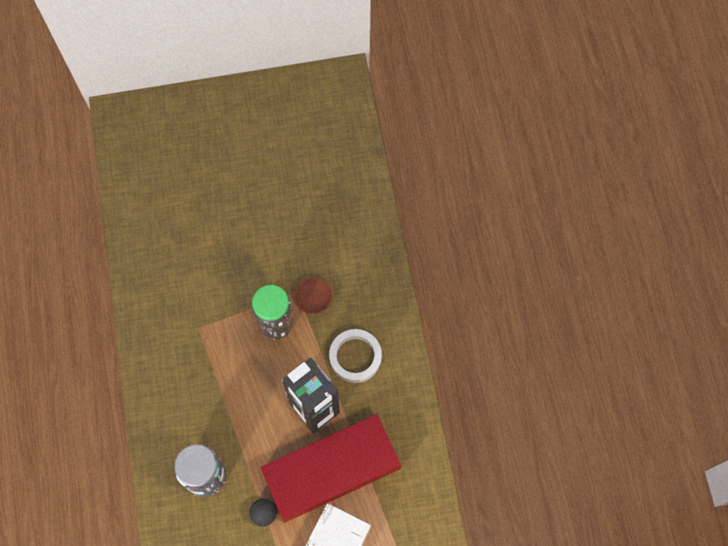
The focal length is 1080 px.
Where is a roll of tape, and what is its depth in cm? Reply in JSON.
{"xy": [350, 336], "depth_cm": 214.4}
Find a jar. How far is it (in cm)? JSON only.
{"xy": [273, 312], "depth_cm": 203.4}
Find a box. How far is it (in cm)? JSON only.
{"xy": [311, 394], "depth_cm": 192.1}
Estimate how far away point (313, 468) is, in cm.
203.0
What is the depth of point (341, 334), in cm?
214.4
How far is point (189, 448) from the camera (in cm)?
196.3
